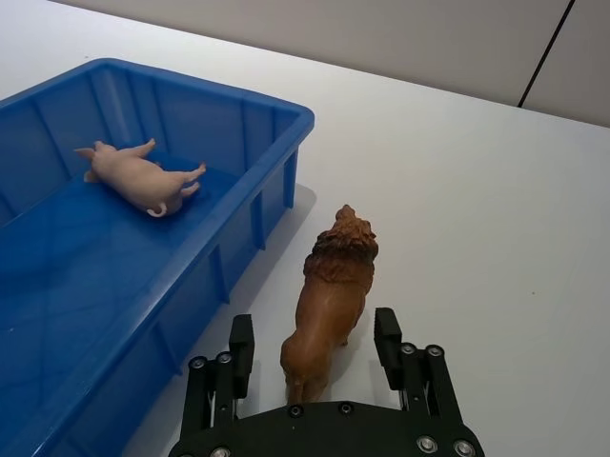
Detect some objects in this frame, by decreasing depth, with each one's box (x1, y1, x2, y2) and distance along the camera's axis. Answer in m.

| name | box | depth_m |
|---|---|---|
| pink pig figurine | [75, 139, 206, 217] | 0.249 |
| blue plastic bin | [0, 59, 314, 457] | 0.215 |
| brown lion figurine | [280, 205, 378, 405] | 0.175 |

